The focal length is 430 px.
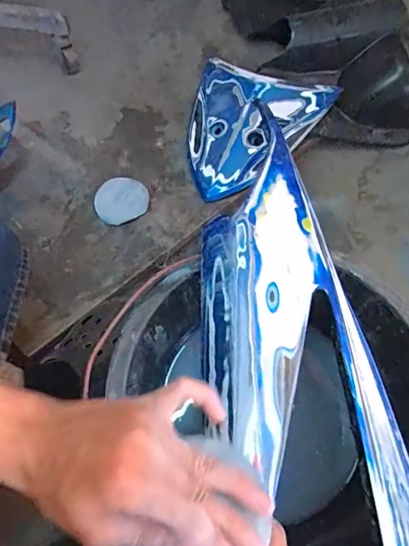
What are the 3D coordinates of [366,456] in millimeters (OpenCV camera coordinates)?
(115, 131, 305)

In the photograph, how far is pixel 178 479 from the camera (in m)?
0.26

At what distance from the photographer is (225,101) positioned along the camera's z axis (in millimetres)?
811

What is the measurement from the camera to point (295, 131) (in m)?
0.79

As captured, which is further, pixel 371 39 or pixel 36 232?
pixel 371 39

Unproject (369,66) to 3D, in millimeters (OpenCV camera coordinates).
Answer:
(323, -404, 838)

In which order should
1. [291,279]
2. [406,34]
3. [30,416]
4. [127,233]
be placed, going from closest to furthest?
[30,416] → [291,279] → [127,233] → [406,34]

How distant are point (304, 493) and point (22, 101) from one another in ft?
2.70

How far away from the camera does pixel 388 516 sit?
0.29 meters

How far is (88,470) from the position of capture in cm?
24.6

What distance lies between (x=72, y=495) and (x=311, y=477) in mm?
343

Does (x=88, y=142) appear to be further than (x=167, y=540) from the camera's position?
Yes

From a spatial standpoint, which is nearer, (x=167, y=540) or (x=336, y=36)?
(x=167, y=540)

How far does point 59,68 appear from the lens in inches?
34.02

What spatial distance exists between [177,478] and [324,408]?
12.27 inches

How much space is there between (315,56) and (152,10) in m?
0.44

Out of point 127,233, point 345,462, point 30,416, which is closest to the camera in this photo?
point 30,416

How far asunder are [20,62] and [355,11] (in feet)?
2.19

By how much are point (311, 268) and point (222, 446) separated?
6.58 inches

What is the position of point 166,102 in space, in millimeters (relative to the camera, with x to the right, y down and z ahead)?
(-76, -340, 855)

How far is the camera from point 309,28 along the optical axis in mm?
839

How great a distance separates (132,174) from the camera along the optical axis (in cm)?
78.8

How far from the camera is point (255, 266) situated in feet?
1.22
